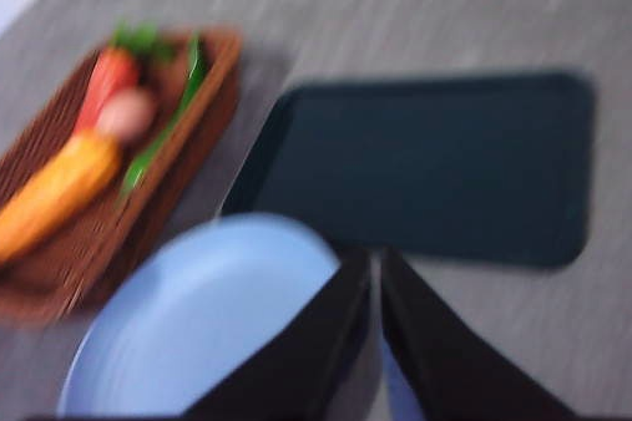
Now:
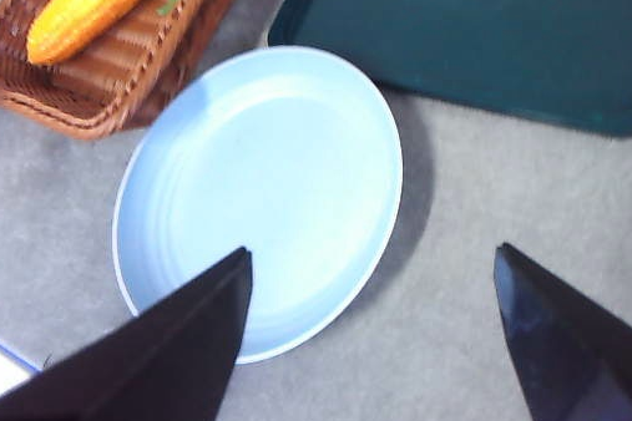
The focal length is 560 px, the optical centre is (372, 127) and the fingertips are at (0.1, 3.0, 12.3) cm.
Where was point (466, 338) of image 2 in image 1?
out of view
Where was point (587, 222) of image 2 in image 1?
[533, 355]
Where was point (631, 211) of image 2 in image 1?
[570, 338]
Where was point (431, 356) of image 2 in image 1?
out of view
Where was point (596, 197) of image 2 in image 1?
[537, 330]
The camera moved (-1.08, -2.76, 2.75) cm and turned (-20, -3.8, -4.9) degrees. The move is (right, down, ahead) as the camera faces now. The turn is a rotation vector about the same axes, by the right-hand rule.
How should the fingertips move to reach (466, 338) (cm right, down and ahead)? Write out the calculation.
Same point in image 1: out of view, so can't triangulate
Depth ≈ 28.8 cm
Right of the camera = (x − centre x) × depth / focal length = (466 − 372) × 28.8 / 560 = 4.8 cm
Down from the camera = (y − centre y) × depth / focal length = (338 − 127) × 28.8 / 560 = 10.9 cm
From the fingertips = (right, down, depth) − fingertips = (4.8, 10.9, 28.8) − (0.1, 3.0, 12.3) = (4.7, 7.9, 16.5) cm
If I closed now, would that point be between the fingertips? no
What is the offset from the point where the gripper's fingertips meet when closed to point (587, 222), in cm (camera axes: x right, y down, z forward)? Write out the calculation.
Same point in image 1: (533, 355)
Lens distortion: small
With the camera's turn undone = (533, 355) rotated by (20, 3.8, 4.9) degrees = (549, 164)
Parallax in y = 164 − 222 = -58 px
Pixels from centre = 164 − 127 = 37 px
Depth = (focal length × move down − pixels from centre × move ahead) / parallax = (560 × (-2.76) − 37 × 2.75) / (-58) = (-1545.6 − 101.75) / (-58) = -1647.35 / (-58) = 28.4 cm
Right of the camera = (x − centre x) × depth / focal length = (587 − 372) × 28.4 / 560 = 10.9 cm
Down from the camera = (y − centre y) × depth / focal length = (222 − 127) × 28.4 / 560 = 4.8 cm
From the fingertips = (right, down, depth) − fingertips = (10.9, 4.8, 28.4) − (0.1, 3.0, 12.3) = (10.8, 1.8, 16.1) cm
If I closed now, would that point be between the fingertips? no
